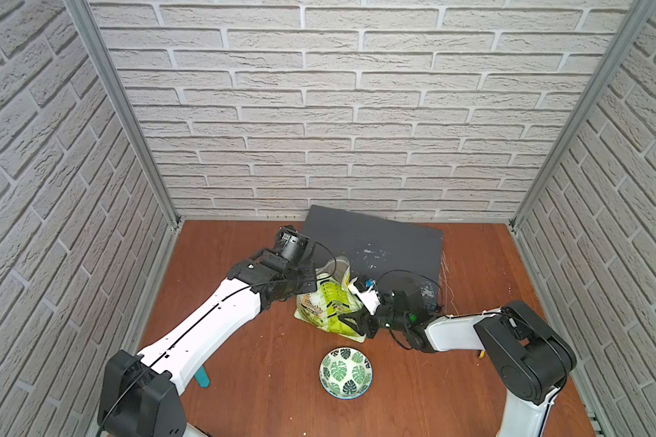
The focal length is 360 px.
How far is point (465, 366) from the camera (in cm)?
91.0
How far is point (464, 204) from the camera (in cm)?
122.7
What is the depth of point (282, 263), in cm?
63.3
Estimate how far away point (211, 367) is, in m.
0.901
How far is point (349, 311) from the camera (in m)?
0.883
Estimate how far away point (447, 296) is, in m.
1.047
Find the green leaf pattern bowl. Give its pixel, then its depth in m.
(346, 373), 0.890 m
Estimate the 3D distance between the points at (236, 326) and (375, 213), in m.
0.806
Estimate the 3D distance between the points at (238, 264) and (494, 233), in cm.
93.9
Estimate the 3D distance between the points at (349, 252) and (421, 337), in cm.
41.1
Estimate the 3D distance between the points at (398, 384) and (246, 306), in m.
0.511
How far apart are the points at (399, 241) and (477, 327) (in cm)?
61.6
